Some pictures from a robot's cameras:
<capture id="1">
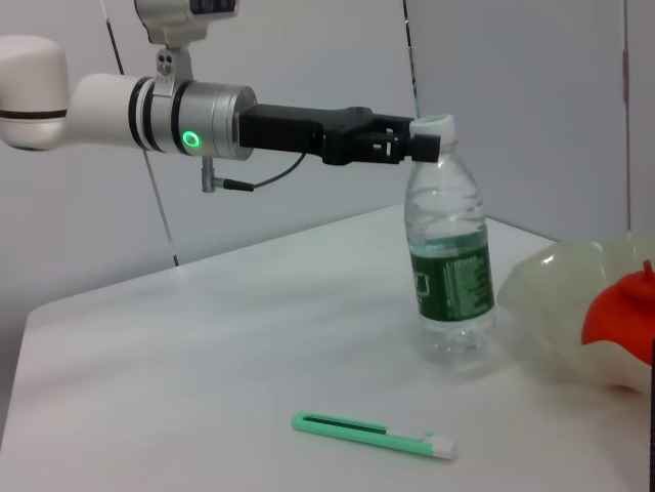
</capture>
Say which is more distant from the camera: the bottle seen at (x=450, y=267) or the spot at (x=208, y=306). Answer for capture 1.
spot at (x=208, y=306)

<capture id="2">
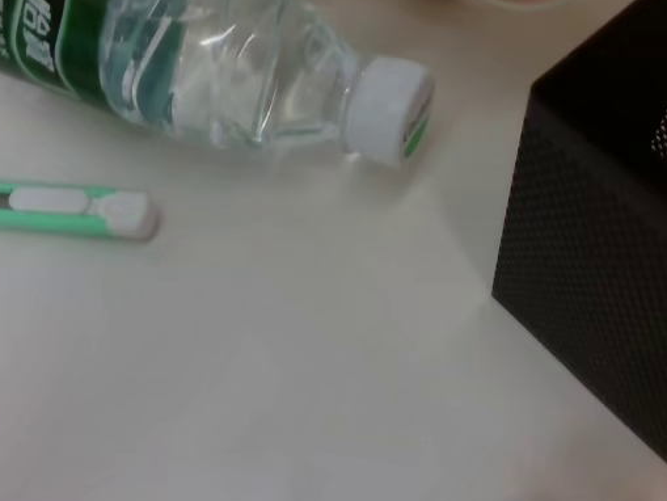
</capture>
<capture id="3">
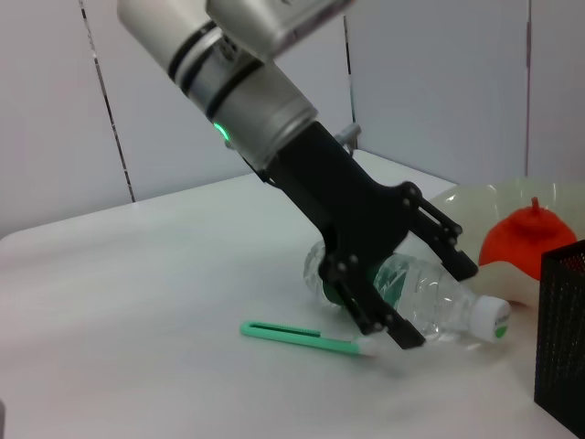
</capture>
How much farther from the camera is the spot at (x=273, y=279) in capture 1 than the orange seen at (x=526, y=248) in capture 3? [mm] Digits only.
296

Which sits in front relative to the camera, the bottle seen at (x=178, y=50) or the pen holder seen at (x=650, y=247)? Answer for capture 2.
pen holder

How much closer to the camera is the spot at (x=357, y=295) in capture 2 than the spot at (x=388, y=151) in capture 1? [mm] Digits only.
200

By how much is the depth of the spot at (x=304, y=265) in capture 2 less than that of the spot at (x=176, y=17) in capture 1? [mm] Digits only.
175

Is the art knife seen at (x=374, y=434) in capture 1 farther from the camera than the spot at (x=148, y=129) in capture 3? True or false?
false

